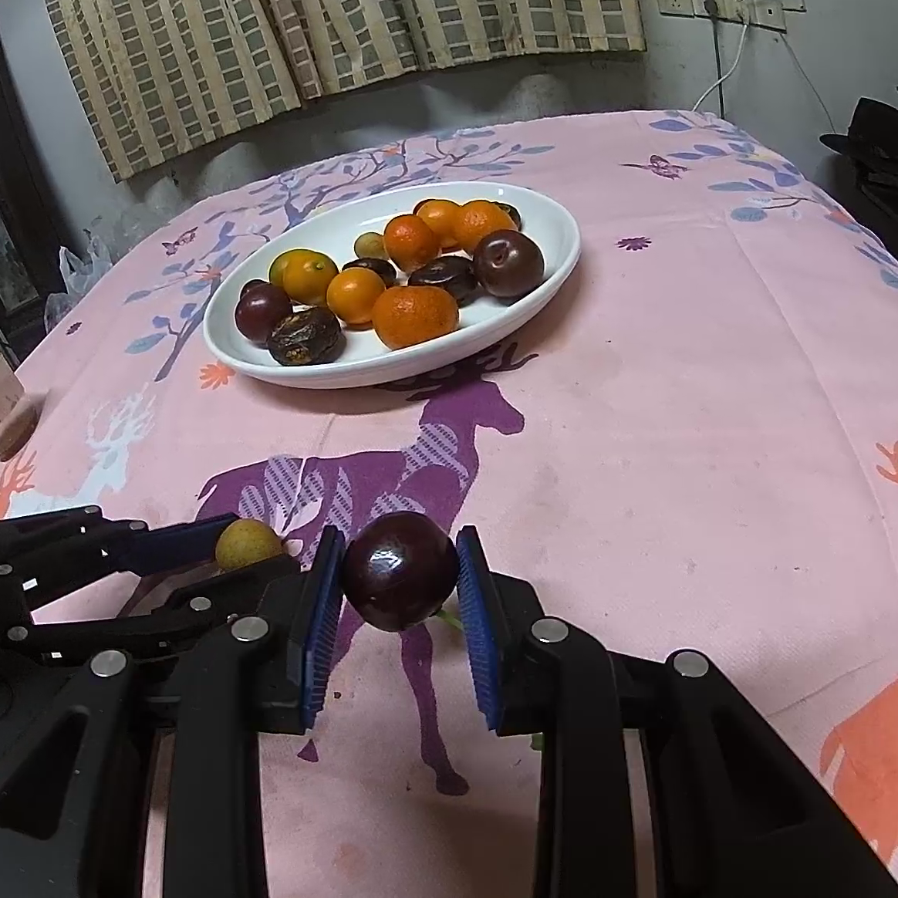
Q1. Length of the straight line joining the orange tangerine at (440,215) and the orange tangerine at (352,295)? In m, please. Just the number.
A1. 0.102

